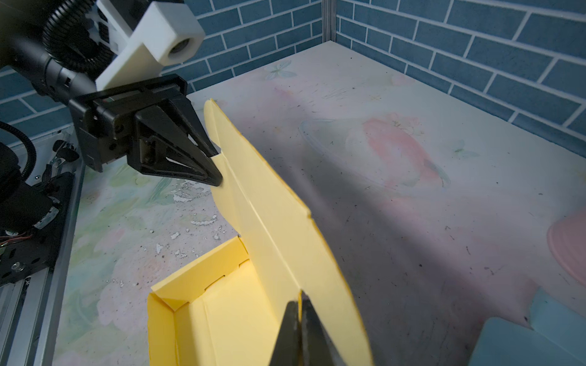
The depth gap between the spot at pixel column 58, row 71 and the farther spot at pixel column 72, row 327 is 6.9 cm.
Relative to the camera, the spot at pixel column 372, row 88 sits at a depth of 48.5 cm.
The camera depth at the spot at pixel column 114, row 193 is 38.0 cm.
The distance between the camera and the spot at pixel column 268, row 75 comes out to 59.3 cm.
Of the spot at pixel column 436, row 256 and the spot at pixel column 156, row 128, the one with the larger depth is the spot at pixel column 436, row 256.
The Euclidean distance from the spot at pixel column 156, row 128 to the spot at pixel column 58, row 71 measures 8.7 cm.
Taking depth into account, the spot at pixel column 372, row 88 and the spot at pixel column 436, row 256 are 37.5 cm apart.
